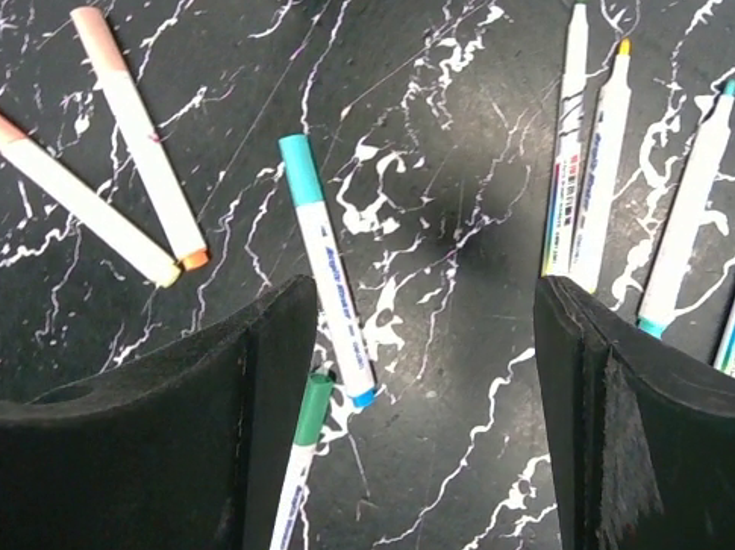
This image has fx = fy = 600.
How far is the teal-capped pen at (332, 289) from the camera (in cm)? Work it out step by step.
Real span ≈ 12.0 cm
Opposite edges: (290, 137), (365, 405)
Span in the image = √((365 − 290)² + (405 − 137)²) = 278 px
Distance = focal length × real span ÷ span in the image = 600 × 12.0 ÷ 278 = 25.9 cm
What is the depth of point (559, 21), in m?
0.254
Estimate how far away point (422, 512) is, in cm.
27.3
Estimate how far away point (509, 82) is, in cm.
25.6
